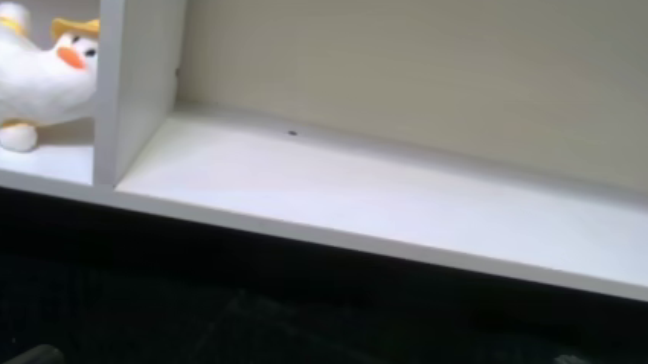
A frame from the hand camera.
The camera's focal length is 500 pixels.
Input: How far into the scene is the spot at pixel x=69, y=148, counting from the camera (millimetres)?
Output: Roughly 320 mm.
Input: From the viewpoint of this shot, is the spot at pixel x=503, y=178 under 870 mm away? Return a boolean.
Output: true
Input: What is the distance between the camera and the spot at pixel x=66, y=168 (millimetres)?
Output: 297 mm.
Input: In three-dimensional space, how far apart are the spot at pixel x=503, y=178 and the spot at pixel x=66, y=168 (millimetres)?
Output: ~360 mm
Input: In this image, is the spot at pixel x=348, y=171 over 700 mm away from the camera? Return a boolean.
Output: false
Input: Could you estimate how far the spot at pixel x=137, y=37 is from the camera (millimetres)?
Output: Looks like 294 mm.
Input: Could you tell me how far apart the spot at pixel x=125, y=58 and the spot at pixel x=474, y=148 really are (millimetres)?
Output: Approximately 339 mm.
